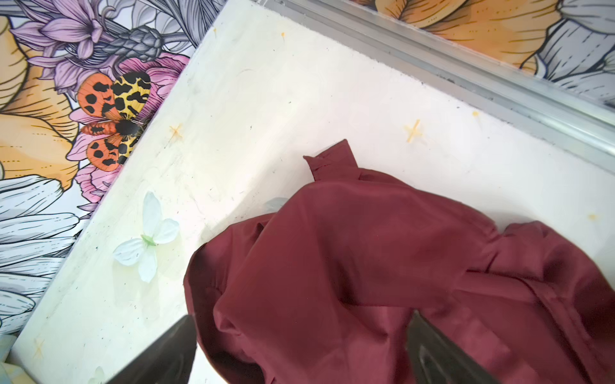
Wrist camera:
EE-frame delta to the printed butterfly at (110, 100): 26.0 centimeters left, then 7.3 centimeters up, then 26.7 centimeters forward.
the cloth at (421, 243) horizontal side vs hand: Right.
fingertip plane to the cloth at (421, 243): 4.2 centimeters.
